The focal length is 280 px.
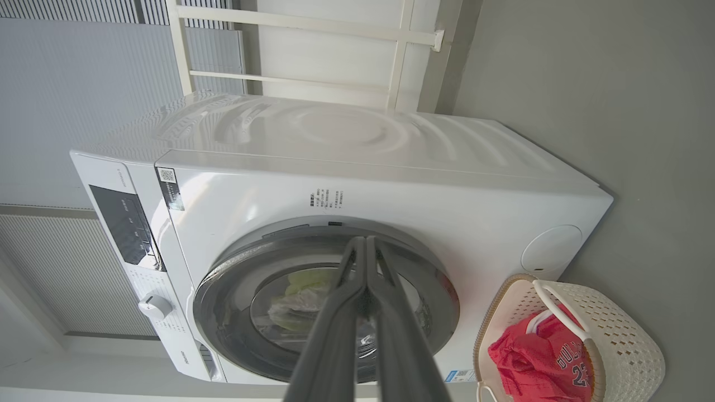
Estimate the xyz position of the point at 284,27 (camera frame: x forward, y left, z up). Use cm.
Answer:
(86.1, 22.7, 54.9)

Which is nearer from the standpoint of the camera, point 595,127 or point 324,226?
point 324,226

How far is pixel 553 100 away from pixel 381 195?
429mm

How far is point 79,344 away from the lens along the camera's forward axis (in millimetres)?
1521

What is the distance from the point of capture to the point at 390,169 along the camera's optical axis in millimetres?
395

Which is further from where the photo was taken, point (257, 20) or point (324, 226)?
point (257, 20)

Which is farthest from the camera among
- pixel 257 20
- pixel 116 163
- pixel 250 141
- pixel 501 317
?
pixel 257 20

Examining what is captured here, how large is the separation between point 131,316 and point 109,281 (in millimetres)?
266

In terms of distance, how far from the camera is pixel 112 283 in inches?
53.36

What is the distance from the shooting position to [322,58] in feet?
3.06

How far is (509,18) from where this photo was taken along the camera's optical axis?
665mm

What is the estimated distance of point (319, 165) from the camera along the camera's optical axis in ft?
1.25

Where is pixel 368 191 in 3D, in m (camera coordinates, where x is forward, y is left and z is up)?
(0.362, -0.016, 0.011)

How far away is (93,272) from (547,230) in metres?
1.85

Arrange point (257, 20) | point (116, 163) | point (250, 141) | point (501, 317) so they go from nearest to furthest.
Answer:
1. point (116, 163)
2. point (250, 141)
3. point (501, 317)
4. point (257, 20)

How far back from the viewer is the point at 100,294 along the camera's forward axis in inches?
54.68

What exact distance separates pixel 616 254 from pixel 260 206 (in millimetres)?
517

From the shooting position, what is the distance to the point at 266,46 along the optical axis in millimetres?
910

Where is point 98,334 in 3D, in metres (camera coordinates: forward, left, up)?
(1.555, 1.523, -0.797)

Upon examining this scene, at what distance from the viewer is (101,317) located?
4.851 ft

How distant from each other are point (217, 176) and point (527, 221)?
43.0 centimetres

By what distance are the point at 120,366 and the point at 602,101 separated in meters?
2.27

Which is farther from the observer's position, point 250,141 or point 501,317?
point 501,317
